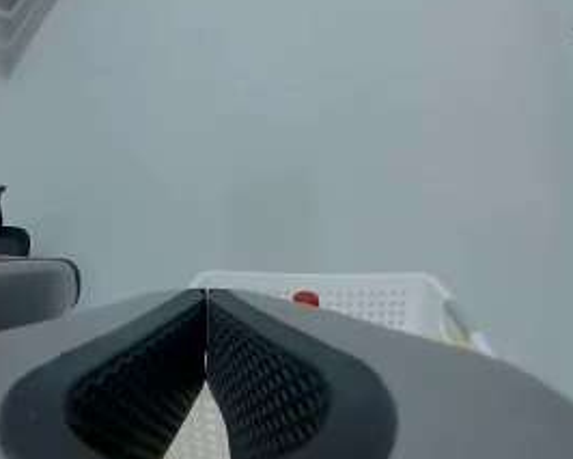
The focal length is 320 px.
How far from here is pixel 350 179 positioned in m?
0.985

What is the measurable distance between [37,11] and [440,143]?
171.6 cm

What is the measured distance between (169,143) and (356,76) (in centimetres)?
65.3

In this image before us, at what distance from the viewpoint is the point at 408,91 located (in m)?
0.889

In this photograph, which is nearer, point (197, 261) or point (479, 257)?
point (479, 257)

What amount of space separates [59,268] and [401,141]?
954 mm

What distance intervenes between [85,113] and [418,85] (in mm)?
1198

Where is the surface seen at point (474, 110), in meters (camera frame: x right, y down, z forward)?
(0.560, -0.305, 0.878)

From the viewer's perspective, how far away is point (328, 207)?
1.016 metres

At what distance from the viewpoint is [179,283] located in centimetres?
117.7

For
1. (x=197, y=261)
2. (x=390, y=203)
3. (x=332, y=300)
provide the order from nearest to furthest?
(x=332, y=300) → (x=390, y=203) → (x=197, y=261)

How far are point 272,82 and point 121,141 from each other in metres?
0.601

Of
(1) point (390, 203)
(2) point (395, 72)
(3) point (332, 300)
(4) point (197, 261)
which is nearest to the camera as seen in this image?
(3) point (332, 300)

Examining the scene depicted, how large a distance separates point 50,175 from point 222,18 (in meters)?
0.990

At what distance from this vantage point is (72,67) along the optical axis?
101.5cm

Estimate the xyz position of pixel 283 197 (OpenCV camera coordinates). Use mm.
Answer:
(-9, -98, 1029)

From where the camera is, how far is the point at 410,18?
82.4cm

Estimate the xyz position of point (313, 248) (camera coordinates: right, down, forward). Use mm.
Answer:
(83, 60, 1058)

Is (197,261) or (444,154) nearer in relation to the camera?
(444,154)

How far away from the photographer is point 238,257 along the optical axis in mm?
1108

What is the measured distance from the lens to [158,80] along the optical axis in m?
0.981

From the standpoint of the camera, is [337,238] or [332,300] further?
[337,238]

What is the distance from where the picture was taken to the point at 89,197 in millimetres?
1153
